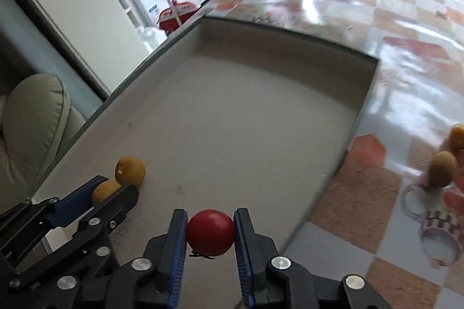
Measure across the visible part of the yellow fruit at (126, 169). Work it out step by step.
True size ≈ 2.4 cm
Opposite edges: (115, 168), (145, 173)
Size in the image = √((145 − 115)² + (173 − 168)²) = 30 px
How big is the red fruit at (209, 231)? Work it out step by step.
True size ≈ 2.2 cm
Opposite edges: (193, 216), (227, 249)
Size in the image = √((227 − 193)² + (249 − 216)²) = 47 px
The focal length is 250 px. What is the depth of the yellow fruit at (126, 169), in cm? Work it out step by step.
Depth = focal length × true size / size in the image = 250 × 2.4 / 30 = 20.0 cm
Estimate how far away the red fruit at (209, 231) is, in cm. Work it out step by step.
Depth = focal length × true size / size in the image = 250 × 2.2 / 47 = 11.7 cm
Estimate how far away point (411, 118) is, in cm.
16.0
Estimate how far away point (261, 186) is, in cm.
17.5
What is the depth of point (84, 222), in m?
0.131
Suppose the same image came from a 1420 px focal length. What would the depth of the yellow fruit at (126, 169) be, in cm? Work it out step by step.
Depth = focal length × true size / size in the image = 1420 × 2.4 / 30 = 113.6 cm
